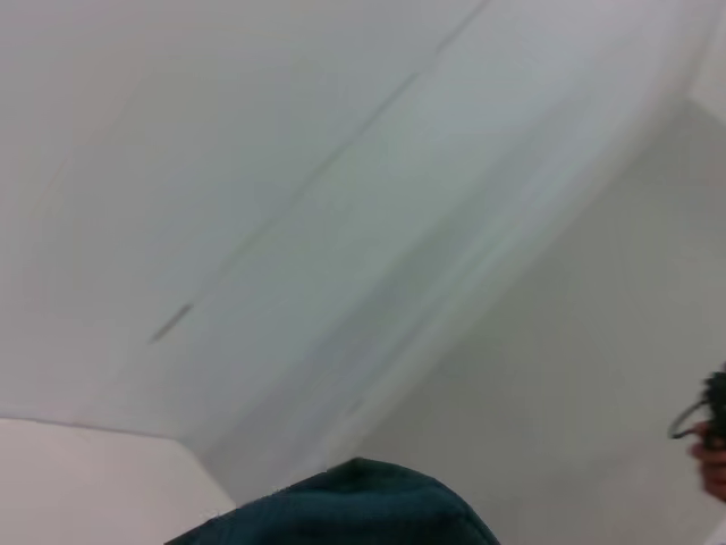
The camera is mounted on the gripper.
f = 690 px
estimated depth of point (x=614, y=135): 136.1 centimetres
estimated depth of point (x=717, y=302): 166.2 centimetres
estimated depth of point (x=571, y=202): 152.0 centimetres
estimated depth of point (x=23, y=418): 52.3 centimetres
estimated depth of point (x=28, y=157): 36.3 centimetres
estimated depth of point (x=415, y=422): 164.3 centimetres
